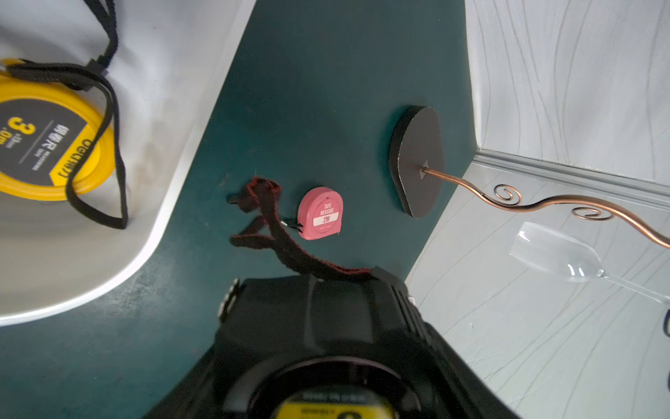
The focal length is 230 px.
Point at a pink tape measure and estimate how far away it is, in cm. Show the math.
Position in the image: (319, 210)
Endpoints: (320, 186), (320, 237)
Apparent size = 237 - 186 = 51 px
Physical size ≈ 5.6 cm
Depth = focal length · physical size / apparent size = 230 · 5.6 / 51 = 25.3 cm
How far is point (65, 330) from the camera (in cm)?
16.6
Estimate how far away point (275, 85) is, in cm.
20.7
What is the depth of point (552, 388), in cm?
44.1
